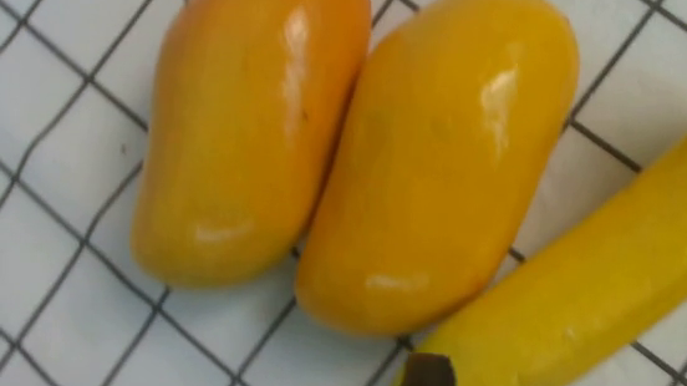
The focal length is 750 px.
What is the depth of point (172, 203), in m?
0.230
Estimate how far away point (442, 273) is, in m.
0.213
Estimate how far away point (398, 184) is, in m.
0.209
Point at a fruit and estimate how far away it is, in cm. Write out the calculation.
Position in the image: (264, 52)
Edges: (155, 82), (335, 141)
Size in pixels = √((335 - 155)² + (141 - 82)²) = 189 px
True size ≈ 6.0 cm
Depth = focal length · true size / size in pixels = 750 · 6.0 / 189 = 23.8 cm
